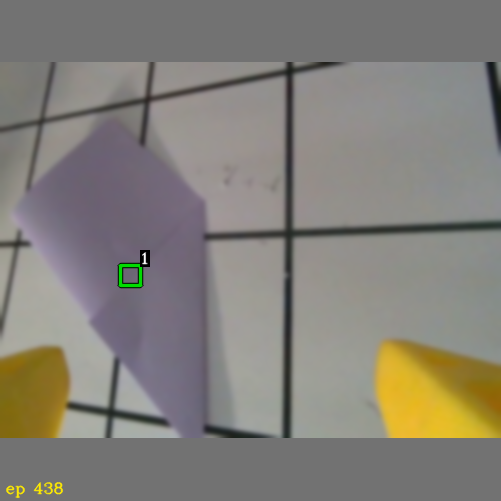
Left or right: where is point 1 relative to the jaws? left
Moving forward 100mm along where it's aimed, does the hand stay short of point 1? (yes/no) yes
